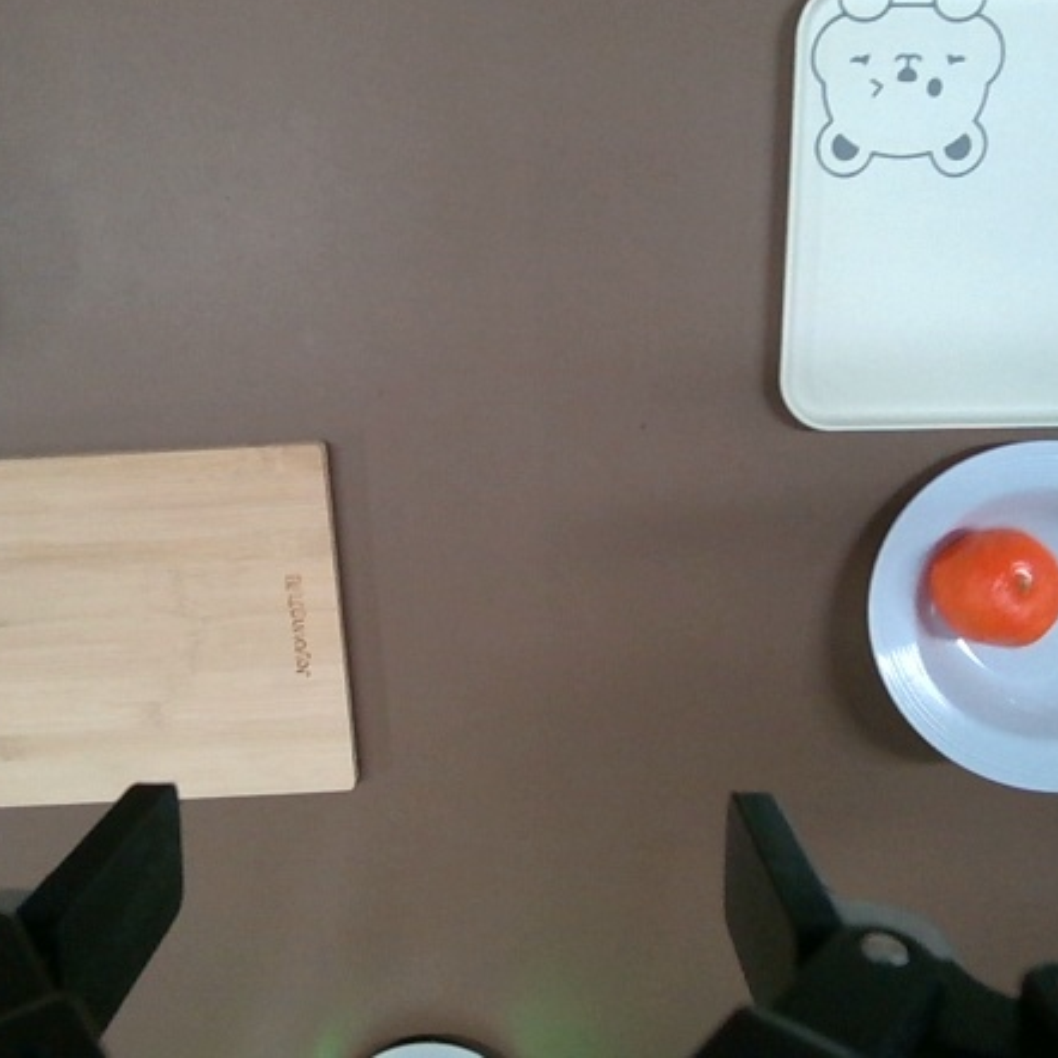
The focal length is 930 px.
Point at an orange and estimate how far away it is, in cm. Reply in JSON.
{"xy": [992, 578], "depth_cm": 56.9}
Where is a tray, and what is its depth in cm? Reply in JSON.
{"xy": [1028, 242], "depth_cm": 56.9}
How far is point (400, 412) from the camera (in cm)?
58.4
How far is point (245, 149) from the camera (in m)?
0.546
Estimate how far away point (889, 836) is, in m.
0.662
